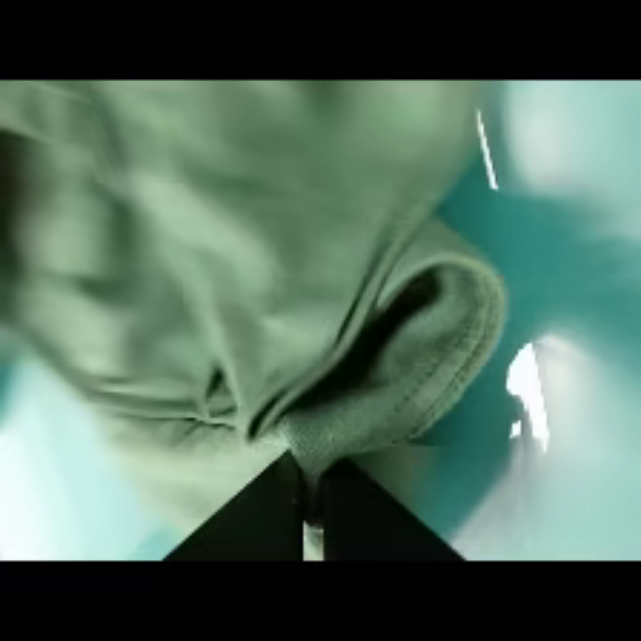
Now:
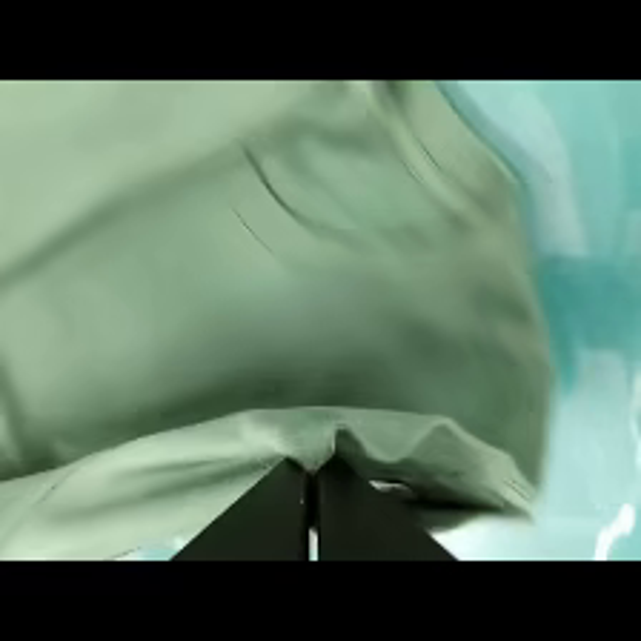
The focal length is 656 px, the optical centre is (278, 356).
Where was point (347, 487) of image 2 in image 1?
on the gripper
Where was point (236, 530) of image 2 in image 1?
on the gripper
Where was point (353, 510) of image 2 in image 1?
on the gripper
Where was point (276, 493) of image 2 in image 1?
on the gripper
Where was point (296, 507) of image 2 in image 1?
on the gripper
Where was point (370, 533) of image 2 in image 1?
on the gripper
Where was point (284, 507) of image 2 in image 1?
on the gripper
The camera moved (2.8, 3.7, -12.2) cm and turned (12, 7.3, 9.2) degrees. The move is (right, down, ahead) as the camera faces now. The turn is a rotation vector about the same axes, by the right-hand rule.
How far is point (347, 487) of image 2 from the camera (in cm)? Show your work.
In image 1: it moves with the camera, so can't triangulate
Depth ≈ 13.6 cm
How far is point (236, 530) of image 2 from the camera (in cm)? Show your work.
In image 1: it moves with the camera, so can't triangulate
Depth ≈ 11.7 cm
